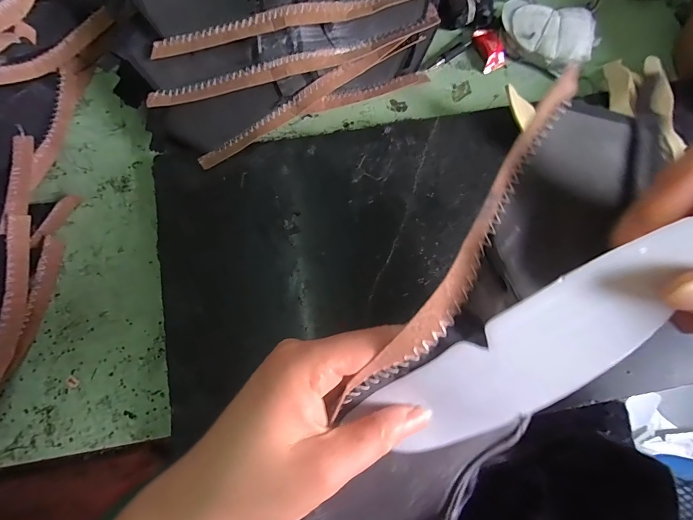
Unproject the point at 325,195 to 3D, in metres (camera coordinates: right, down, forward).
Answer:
(-0.020, -0.063, 0.341)

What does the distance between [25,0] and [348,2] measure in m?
0.306

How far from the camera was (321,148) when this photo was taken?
0.350 m

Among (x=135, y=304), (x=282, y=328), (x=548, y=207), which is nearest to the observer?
(x=548, y=207)

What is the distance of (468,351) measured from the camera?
14.8 cm

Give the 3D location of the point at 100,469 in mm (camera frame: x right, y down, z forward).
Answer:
(-216, 184, 303)

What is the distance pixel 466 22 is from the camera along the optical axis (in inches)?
16.04

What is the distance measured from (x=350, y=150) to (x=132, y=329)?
273mm

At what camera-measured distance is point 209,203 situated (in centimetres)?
33.0

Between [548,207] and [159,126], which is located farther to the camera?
[159,126]

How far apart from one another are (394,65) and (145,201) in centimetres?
30.1

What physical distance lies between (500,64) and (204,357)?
0.436 meters

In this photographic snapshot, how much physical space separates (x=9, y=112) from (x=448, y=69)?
462 mm

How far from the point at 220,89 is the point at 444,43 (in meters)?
0.268

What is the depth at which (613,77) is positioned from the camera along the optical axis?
1.206ft

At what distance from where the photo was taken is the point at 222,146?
34.4 centimetres

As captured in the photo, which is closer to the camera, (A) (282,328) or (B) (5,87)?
(A) (282,328)

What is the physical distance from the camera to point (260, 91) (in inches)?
13.00

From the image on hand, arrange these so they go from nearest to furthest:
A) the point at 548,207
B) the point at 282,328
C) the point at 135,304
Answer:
the point at 548,207 → the point at 282,328 → the point at 135,304

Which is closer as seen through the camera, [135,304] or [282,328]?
[282,328]

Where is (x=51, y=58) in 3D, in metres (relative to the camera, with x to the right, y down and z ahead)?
(-0.305, -0.208, 0.364)

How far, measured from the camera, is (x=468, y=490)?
0.198m

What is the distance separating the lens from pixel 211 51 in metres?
0.319
